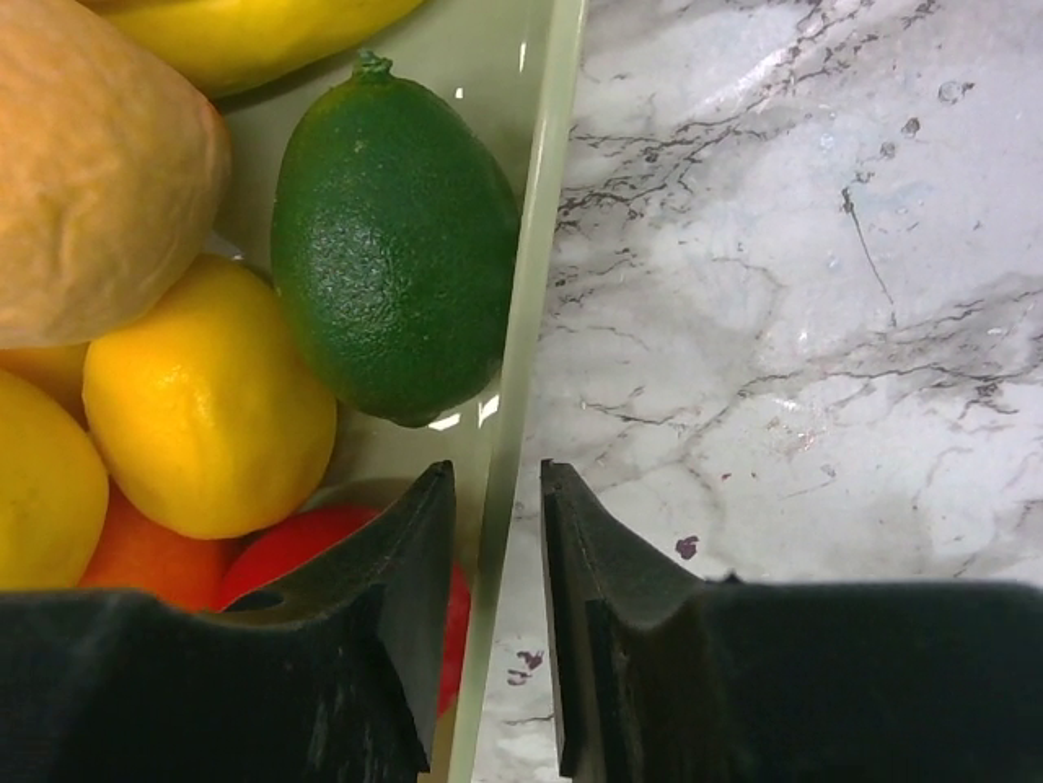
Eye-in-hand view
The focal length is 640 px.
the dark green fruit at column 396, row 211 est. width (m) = 0.056
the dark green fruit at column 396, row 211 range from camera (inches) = 5.3
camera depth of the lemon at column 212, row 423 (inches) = 6.5
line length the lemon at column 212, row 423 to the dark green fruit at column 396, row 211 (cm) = 7.7
